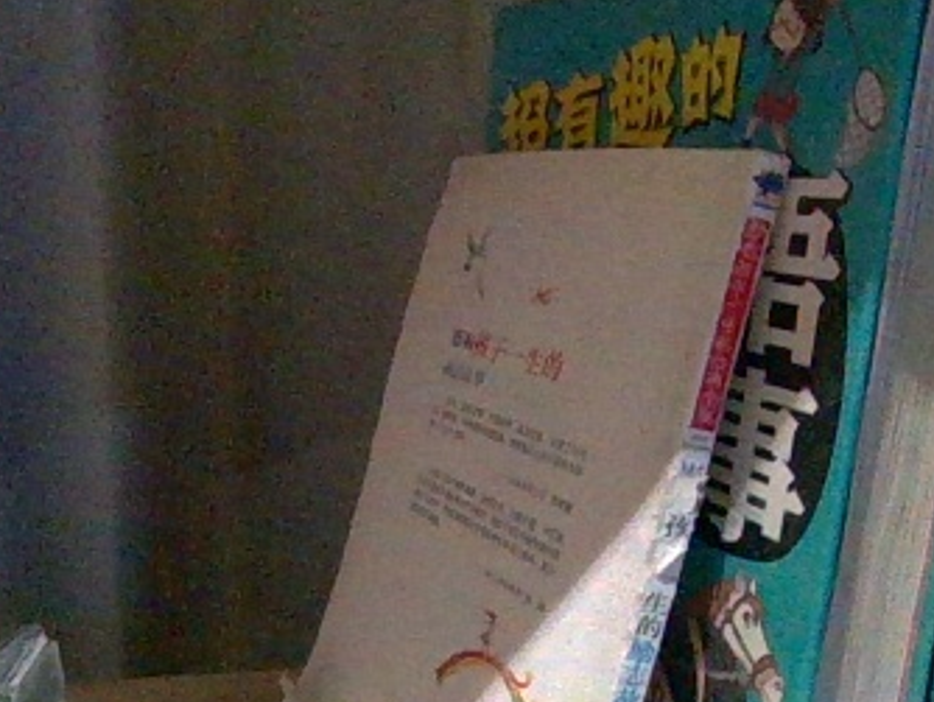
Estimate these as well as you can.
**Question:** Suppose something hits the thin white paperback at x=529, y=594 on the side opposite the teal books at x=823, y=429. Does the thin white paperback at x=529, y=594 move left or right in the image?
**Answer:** right

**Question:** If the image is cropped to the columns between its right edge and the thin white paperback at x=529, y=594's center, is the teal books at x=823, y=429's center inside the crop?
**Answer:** yes

